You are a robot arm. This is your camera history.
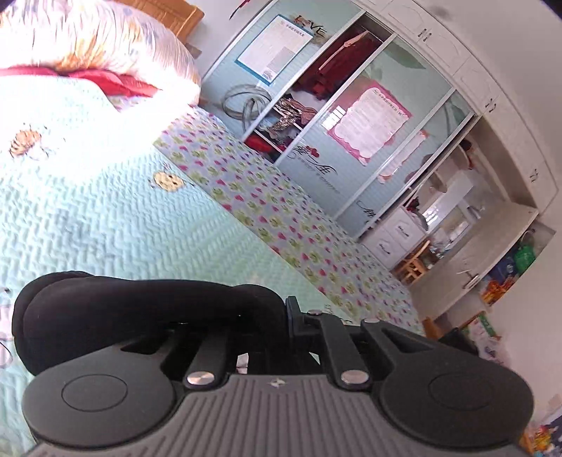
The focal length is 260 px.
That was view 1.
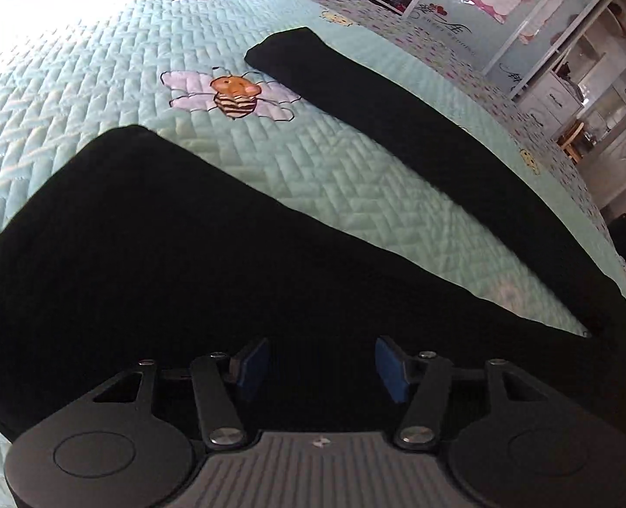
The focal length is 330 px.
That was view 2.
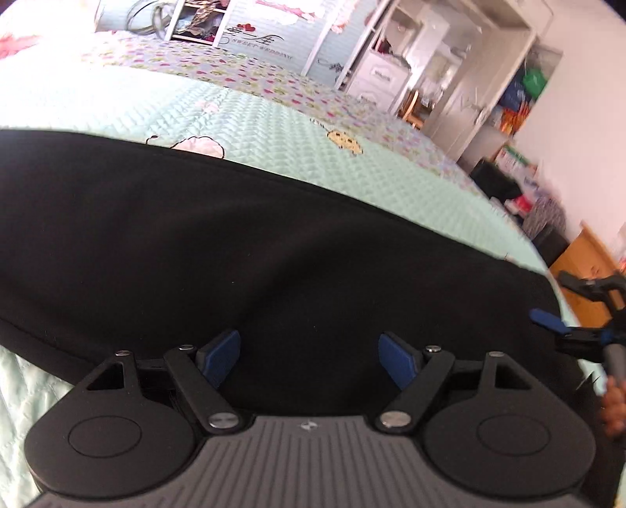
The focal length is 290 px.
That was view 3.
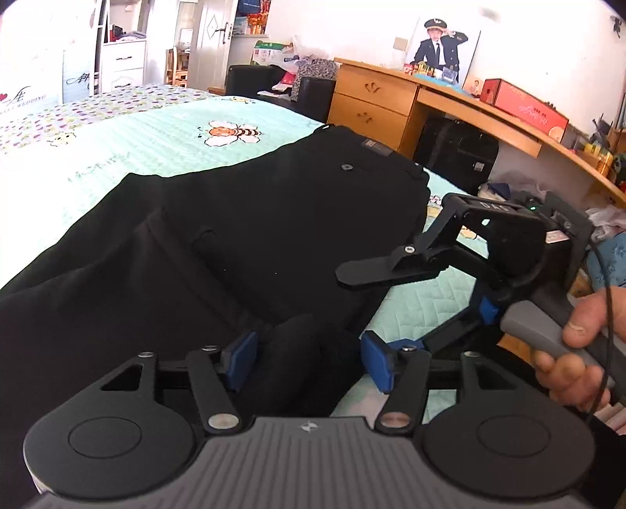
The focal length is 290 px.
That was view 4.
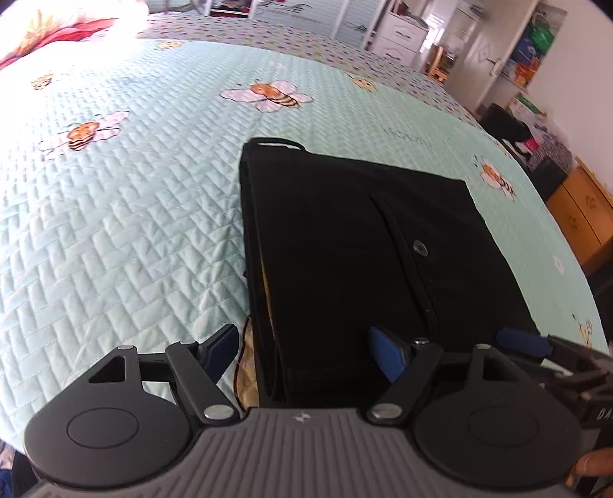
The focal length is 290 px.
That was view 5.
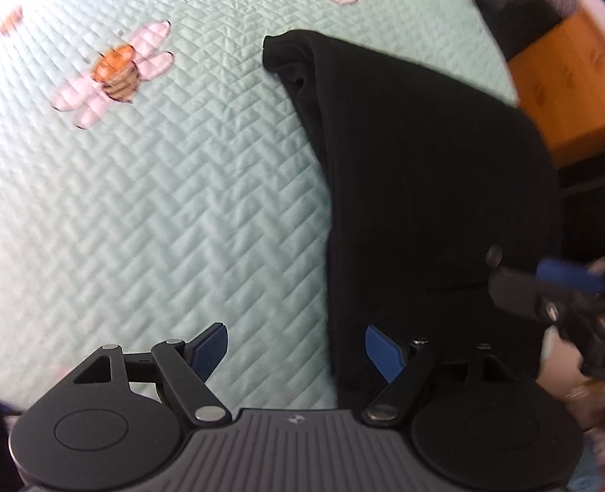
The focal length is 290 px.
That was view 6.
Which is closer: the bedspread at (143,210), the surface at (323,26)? Pretty sure it's the bedspread at (143,210).
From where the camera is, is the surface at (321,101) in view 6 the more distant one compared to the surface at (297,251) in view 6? no
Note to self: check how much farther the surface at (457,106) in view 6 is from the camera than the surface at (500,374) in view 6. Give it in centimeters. My estimate is 16.8 centimeters.
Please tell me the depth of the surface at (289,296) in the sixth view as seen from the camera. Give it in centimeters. It's about 24.6 centimeters away.
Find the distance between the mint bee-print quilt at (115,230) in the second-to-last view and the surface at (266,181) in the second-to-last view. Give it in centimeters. I'd say 14.2 centimeters.
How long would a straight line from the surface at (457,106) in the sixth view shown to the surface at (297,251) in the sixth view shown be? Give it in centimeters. 21.7 centimeters
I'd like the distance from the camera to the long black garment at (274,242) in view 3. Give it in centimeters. It's about 20.1 centimeters away.
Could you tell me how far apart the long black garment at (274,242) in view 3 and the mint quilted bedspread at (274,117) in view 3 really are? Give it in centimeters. roughly 33.1 centimeters
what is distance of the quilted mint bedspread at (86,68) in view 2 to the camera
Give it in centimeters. 21.8 centimeters.
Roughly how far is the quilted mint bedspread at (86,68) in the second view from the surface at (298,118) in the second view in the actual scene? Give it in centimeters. About 22.5 centimeters.
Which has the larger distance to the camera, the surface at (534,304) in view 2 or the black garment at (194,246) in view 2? That would be the surface at (534,304) in view 2.
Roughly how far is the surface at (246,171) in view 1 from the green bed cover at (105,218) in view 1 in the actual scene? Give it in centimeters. Approximately 70.3 centimeters.
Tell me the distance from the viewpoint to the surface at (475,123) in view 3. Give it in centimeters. It's 191.0 centimeters away.
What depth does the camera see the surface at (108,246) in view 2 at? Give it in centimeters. 14.8 centimeters.
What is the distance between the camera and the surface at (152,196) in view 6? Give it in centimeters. That's 23.7 centimeters.
